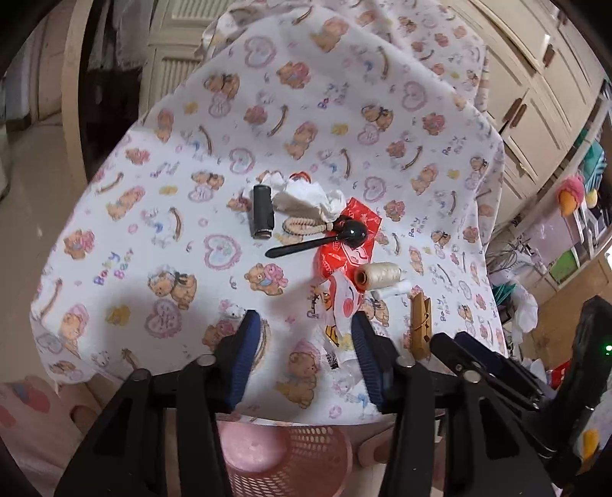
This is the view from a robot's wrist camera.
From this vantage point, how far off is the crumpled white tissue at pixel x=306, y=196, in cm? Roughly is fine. 22 centimetres
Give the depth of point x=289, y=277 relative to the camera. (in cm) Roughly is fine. 19 centimetres
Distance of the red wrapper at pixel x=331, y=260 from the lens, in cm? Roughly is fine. 21 centimetres
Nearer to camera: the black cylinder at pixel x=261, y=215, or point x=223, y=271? point x=223, y=271
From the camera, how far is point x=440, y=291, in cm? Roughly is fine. 26 centimetres
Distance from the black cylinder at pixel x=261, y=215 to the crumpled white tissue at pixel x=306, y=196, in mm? 53 millimetres
